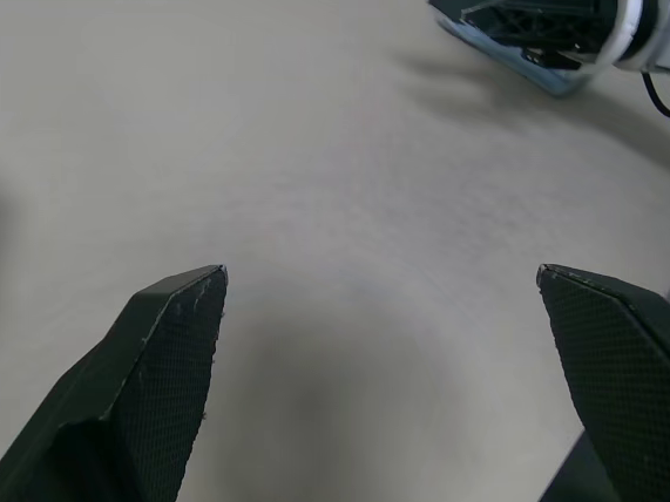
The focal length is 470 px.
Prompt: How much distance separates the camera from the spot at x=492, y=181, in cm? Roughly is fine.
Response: about 31cm

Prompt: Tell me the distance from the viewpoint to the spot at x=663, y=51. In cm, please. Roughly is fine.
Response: about 32cm

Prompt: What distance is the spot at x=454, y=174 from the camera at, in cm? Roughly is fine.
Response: about 31cm

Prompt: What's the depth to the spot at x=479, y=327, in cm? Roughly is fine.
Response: about 23cm

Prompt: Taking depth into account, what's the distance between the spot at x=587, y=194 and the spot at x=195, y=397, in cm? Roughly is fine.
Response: about 32cm

